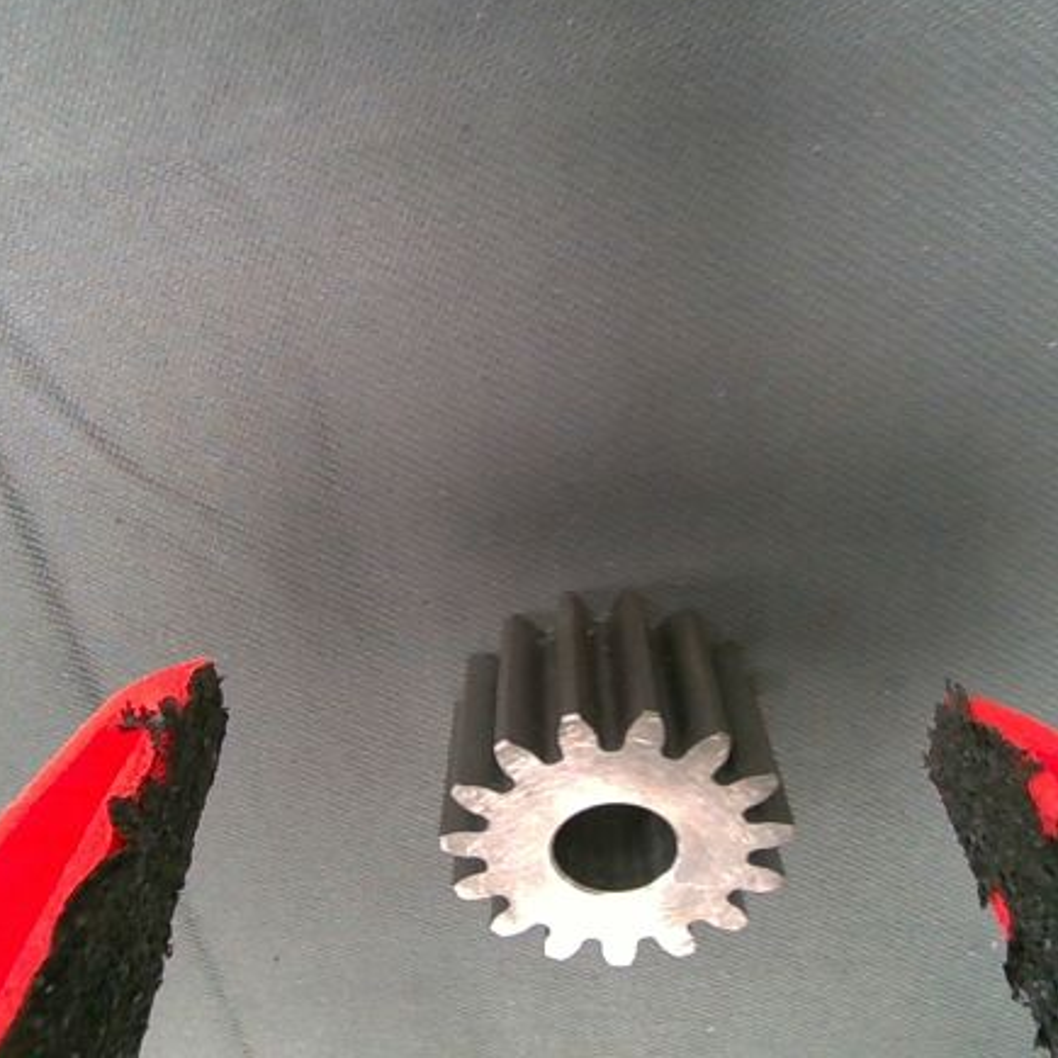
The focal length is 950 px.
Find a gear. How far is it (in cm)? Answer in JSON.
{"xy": [614, 779], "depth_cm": 11.1}
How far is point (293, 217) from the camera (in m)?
0.11
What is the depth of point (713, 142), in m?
0.10
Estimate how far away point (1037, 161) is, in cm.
10.4
